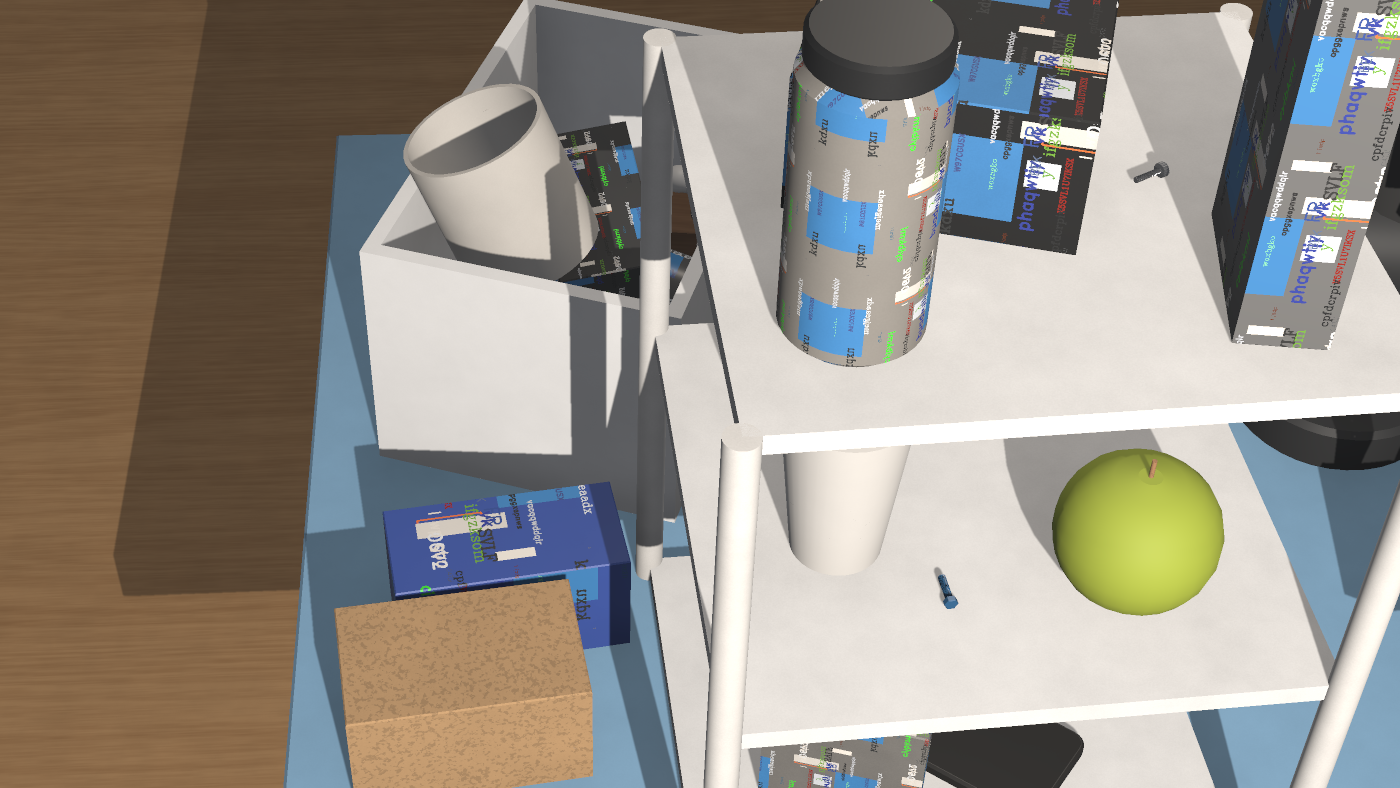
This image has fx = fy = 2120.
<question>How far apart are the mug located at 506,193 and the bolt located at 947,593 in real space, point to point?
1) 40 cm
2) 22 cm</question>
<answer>1</answer>
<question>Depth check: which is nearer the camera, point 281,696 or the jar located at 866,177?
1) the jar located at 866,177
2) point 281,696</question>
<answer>1</answer>
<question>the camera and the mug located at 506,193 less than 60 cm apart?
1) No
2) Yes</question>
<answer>1</answer>
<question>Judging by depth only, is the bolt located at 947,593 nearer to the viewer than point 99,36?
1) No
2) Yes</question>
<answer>2</answer>
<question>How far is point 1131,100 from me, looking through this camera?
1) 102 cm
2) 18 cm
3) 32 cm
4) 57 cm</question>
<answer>1</answer>
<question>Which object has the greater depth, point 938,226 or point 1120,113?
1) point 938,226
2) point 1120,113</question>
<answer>2</answer>
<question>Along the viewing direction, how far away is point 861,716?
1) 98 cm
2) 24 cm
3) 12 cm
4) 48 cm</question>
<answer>1</answer>
